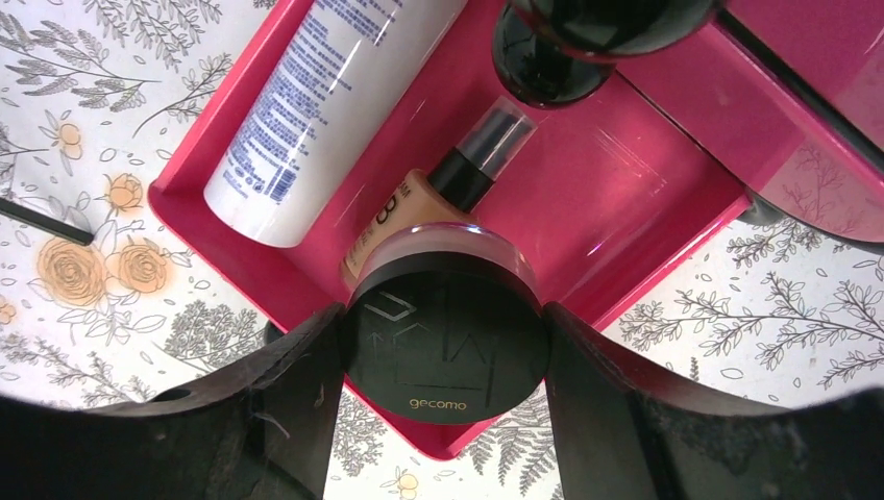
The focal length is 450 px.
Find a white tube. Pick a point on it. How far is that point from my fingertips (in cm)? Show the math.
Where the fingertips would meet: pixel (443, 310), depth ≈ 14.9 cm
White tube: pixel (363, 44), depth ≈ 14.9 cm
Forward = object depth - fingertip depth = 14.9 - 14.9 = 0.0 cm
Right of the fingertips ≈ -2.7 cm
Down from the fingertips ≈ -8.8 cm
Total distance = sqrt(forward^2 + right^2 + down^2) = sqrt(0.0^2 + (-2.7)^2 + (-8.8)^2) = 9.2 cm
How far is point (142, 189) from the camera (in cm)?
22.6
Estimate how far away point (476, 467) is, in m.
0.240
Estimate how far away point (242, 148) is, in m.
0.165
